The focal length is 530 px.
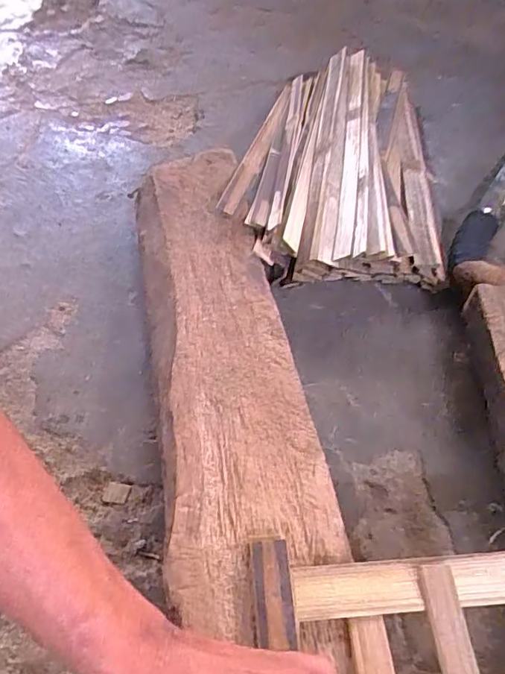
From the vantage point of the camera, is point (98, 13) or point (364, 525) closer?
point (364, 525)

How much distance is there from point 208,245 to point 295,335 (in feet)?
0.399

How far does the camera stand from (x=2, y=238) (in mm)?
615

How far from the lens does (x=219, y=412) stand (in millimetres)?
406

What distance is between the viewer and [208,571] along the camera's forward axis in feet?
1.103

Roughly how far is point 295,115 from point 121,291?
0.311m

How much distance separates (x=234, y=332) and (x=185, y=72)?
0.593 meters

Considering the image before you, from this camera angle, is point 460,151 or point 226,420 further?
point 460,151

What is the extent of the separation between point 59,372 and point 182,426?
164mm

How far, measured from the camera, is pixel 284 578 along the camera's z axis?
0.328 meters

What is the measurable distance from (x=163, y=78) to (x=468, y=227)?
54.8 cm

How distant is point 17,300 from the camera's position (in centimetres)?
55.2

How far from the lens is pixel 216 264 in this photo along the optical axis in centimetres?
49.7

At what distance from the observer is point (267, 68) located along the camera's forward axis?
91.9 cm

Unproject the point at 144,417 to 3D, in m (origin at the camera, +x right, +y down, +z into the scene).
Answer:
(-0.094, 0.070, 0.458)

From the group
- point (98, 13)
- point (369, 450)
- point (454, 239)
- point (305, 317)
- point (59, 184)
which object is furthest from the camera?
point (98, 13)

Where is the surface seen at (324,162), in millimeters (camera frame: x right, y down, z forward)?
(78, -191, 575)

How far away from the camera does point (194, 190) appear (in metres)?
0.556

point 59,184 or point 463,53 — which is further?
point 463,53

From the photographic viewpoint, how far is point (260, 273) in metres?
0.490

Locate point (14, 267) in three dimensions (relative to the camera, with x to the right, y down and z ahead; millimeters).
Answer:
(-262, -77, 580)

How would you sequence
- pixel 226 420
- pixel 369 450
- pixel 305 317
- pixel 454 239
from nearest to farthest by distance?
1. pixel 226 420
2. pixel 369 450
3. pixel 305 317
4. pixel 454 239

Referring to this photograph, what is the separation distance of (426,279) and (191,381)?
266 millimetres
